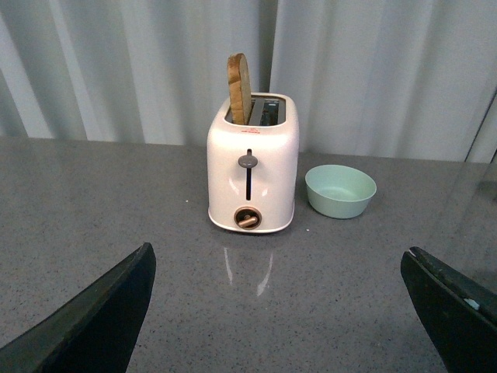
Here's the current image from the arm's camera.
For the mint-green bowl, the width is 11.6 cm.
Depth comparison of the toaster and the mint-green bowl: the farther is the mint-green bowl.
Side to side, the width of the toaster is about 12.1 cm.
